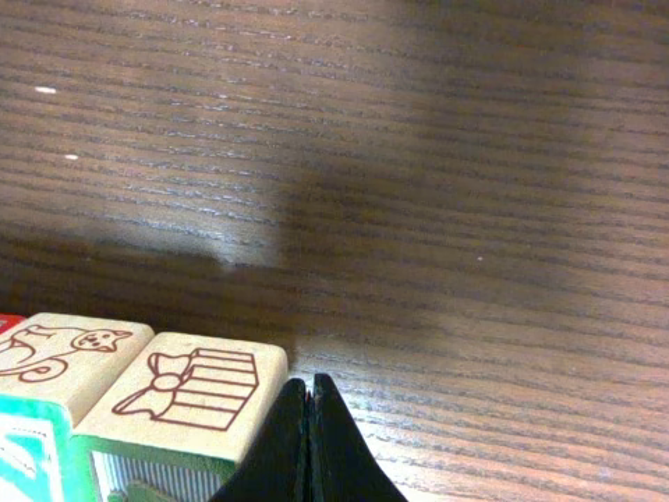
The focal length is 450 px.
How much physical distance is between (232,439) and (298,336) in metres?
0.043

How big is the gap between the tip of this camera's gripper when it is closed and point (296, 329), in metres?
0.026

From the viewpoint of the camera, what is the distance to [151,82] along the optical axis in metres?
0.108

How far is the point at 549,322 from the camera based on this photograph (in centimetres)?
11.8

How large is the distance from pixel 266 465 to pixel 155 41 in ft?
0.327

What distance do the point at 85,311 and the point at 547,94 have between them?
0.128m

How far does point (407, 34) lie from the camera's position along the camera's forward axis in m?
0.109

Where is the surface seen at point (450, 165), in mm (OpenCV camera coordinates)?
(28, -21, 113)

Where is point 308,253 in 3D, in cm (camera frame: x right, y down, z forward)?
(-0.7, 0.1, 11.4)

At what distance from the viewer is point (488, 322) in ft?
0.386

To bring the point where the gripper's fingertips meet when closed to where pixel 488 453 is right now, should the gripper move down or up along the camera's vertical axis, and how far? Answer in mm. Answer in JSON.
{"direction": "down", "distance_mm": 19}

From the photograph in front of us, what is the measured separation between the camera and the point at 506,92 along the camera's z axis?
11.2 centimetres

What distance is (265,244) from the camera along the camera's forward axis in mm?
114

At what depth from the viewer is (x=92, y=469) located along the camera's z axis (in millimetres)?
76

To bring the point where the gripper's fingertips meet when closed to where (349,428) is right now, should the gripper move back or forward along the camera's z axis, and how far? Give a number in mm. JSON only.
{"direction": "back", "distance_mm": 24}

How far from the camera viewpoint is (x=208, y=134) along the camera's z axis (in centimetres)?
11.0

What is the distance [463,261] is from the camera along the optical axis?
4.56 inches

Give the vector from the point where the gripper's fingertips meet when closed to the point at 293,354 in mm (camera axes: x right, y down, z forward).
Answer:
(-3, -8, 22)

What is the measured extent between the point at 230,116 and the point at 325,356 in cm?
6.5

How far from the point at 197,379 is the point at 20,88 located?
87 millimetres

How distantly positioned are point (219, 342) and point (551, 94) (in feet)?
0.324

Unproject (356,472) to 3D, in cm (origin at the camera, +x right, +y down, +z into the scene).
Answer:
(0.3, 2.9, 5.9)
